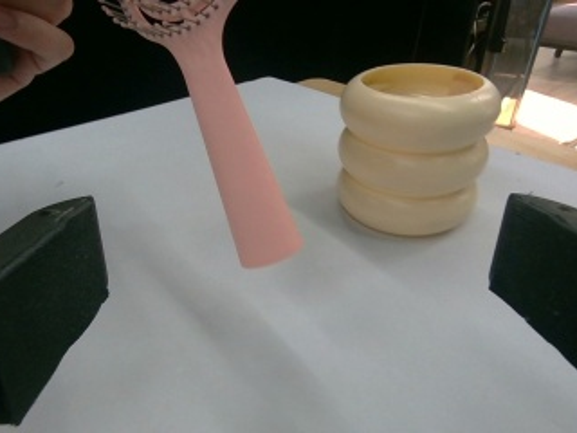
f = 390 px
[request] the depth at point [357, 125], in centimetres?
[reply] approximately 25.8 centimetres
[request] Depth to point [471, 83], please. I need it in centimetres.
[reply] approximately 27.5 centimetres
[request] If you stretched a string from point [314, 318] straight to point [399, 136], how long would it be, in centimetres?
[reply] approximately 12.0 centimetres
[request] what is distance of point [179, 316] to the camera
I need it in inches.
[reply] approximately 9.1 inches
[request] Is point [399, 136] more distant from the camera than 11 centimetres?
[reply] yes
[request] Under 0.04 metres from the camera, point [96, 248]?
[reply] no
